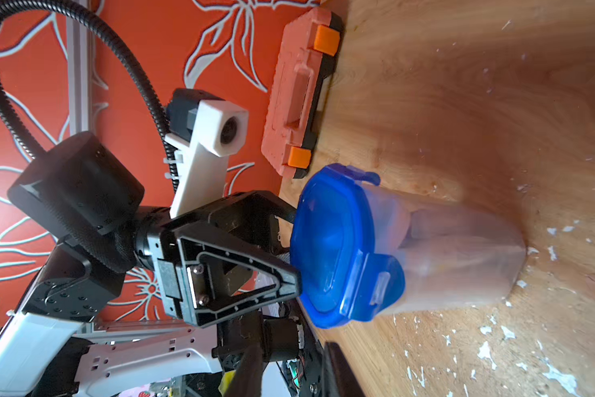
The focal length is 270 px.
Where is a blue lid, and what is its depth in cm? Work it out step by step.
Position in the image: (351, 279)
Edges: (322, 169), (360, 321)
Span in the image = √((360 - 322)² + (321 - 169)²) = 157 px
True span ≈ 8.0 cm
Depth = focal length × true span / span in the image = 270 × 8.0 / 157 = 13.8 cm
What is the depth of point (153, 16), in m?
0.51
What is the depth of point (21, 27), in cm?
45.8
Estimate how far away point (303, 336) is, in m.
0.47
